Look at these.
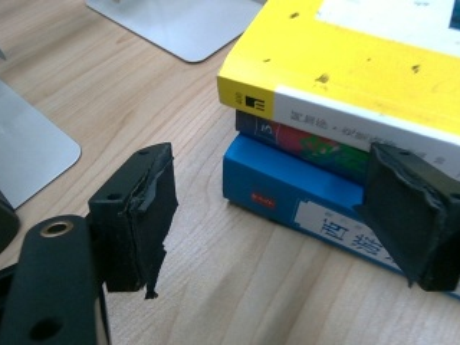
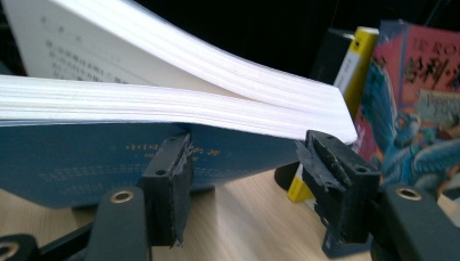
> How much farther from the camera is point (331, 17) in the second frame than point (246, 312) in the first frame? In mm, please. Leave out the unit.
1331
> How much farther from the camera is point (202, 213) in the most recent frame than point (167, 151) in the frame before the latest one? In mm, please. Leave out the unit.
198
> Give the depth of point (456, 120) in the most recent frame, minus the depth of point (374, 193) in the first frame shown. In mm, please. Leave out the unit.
177
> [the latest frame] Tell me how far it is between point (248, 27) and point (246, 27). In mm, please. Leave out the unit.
14
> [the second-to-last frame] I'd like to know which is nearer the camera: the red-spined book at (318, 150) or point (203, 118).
red-spined book at (318, 150)
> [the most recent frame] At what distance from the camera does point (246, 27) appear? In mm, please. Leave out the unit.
1338
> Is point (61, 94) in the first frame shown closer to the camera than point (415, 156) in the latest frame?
yep
